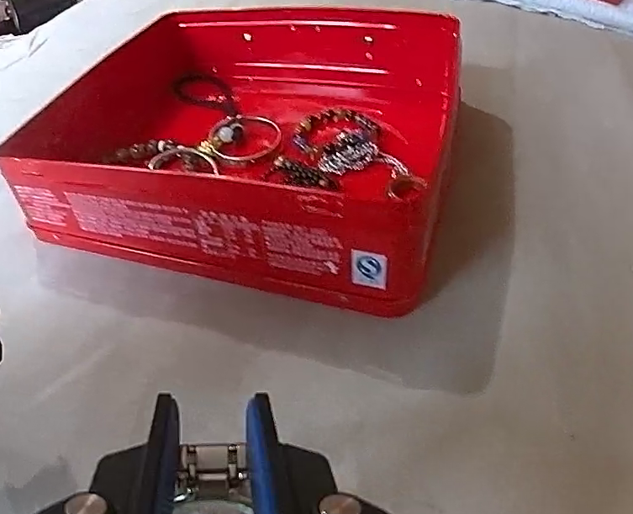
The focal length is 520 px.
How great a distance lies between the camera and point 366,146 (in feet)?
1.061

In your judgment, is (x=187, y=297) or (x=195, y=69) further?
(x=195, y=69)

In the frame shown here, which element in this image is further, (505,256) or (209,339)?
(505,256)

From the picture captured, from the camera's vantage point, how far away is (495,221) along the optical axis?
0.283m

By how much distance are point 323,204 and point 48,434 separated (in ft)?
0.520

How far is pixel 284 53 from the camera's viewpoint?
1.314 feet

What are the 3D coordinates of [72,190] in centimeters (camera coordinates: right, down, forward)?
(-12.8, -3.7, 25.0)

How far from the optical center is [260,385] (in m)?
0.218

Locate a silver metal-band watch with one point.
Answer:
[213,496]

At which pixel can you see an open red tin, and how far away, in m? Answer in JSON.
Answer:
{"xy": [211, 240], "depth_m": 0.242}

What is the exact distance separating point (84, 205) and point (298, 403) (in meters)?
0.154

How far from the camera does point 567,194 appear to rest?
29.9 centimetres

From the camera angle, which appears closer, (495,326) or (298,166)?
(495,326)

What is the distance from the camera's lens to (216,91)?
1.373 ft

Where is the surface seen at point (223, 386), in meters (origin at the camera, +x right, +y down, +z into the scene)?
(-0.040, 0.057, 0.218)

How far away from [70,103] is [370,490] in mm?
303

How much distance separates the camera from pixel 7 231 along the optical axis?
306 mm

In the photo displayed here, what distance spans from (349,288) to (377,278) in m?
0.016

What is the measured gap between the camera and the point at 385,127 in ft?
1.177
